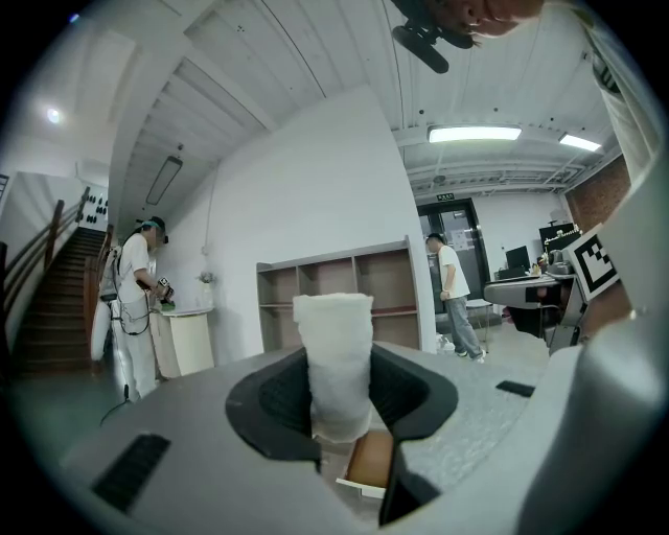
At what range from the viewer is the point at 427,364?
0.07m

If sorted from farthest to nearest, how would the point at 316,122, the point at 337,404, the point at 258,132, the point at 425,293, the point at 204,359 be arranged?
1. the point at 258,132
2. the point at 316,122
3. the point at 204,359
4. the point at 425,293
5. the point at 337,404

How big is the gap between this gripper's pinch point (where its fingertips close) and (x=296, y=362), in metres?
0.04

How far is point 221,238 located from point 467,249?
444.8 cm

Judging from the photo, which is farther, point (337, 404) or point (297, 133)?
point (297, 133)

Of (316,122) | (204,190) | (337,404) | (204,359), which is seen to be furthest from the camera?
(204,190)

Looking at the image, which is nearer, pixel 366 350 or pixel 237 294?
pixel 366 350

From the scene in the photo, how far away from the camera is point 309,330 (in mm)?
96

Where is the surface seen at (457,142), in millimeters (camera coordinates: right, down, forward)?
(1798, -1828, 1634)

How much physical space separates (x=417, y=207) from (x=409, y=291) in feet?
11.43

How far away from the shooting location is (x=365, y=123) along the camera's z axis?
0.94 meters

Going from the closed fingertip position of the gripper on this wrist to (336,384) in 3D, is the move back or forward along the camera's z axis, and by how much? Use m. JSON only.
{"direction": "back", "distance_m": 0.020}

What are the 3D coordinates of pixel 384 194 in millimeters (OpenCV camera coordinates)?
(277, -408, 845)

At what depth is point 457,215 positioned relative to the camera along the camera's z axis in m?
3.11

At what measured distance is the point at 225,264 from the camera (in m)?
1.30

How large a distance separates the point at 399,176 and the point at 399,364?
3.313 ft

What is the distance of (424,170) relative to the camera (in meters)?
2.22

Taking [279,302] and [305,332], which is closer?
[305,332]

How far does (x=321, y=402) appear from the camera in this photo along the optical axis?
0.09 meters

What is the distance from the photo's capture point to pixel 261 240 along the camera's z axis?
1145 millimetres

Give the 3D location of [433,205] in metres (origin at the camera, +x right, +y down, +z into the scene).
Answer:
(2.341, -1.453, 3.322)

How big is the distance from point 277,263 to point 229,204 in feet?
3.23

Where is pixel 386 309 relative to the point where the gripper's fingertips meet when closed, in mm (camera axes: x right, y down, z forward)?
(235, 161, 618)

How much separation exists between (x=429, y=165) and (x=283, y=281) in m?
2.84

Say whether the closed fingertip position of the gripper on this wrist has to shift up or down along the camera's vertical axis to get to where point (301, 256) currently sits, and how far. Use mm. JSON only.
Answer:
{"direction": "up", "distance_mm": 111}

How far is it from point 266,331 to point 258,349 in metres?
0.31

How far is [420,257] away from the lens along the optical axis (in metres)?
0.75
